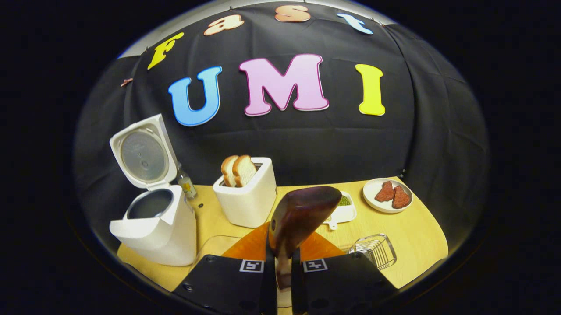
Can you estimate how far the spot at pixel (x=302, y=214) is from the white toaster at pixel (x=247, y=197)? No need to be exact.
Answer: 0.28 m
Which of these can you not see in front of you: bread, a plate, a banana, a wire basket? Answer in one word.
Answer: Banana
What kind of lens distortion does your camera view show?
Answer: Strong fisheye, with dark corners
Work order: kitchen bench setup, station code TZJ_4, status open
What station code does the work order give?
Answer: The station code is TZJ_4.
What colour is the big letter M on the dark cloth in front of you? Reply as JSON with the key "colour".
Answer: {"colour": "pink"}
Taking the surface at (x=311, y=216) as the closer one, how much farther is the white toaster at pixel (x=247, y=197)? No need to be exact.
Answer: 0.26 m
